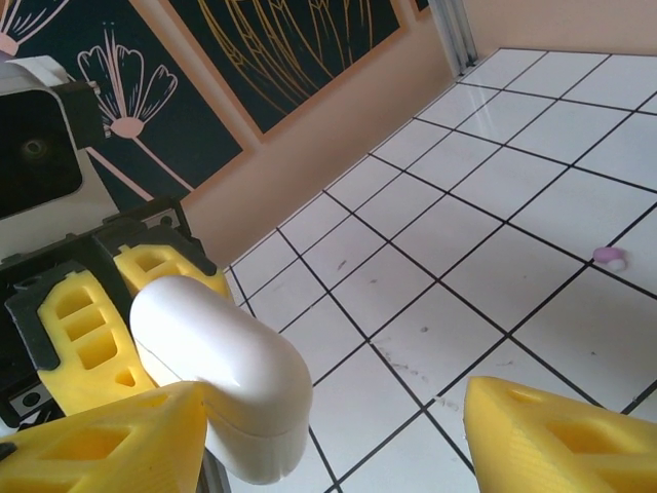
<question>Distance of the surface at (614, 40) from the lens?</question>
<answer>53.6 centimeters, roughly.</answer>
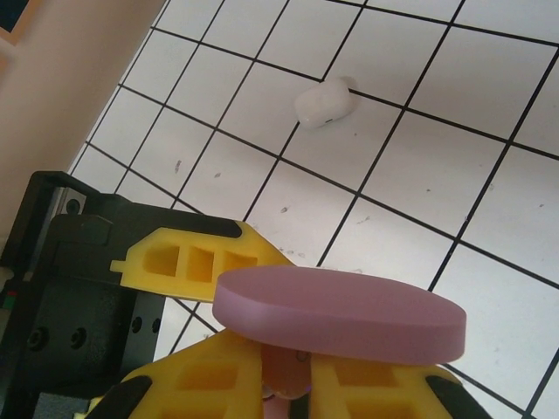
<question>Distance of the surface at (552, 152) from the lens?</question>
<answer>29.4 centimeters, roughly.</answer>
